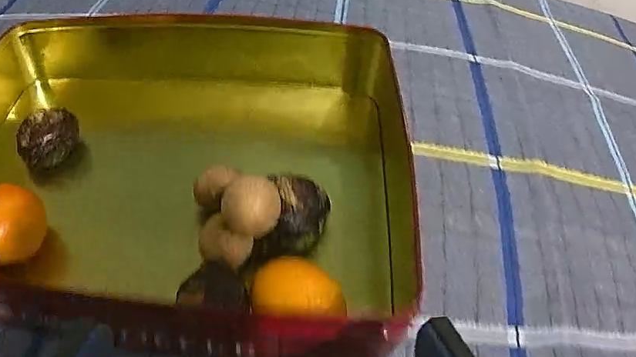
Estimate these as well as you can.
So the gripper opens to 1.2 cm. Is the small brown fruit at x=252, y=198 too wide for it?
Yes

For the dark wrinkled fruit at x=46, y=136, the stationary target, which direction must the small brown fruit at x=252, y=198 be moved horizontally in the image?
left

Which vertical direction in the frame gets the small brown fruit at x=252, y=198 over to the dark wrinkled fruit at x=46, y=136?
up

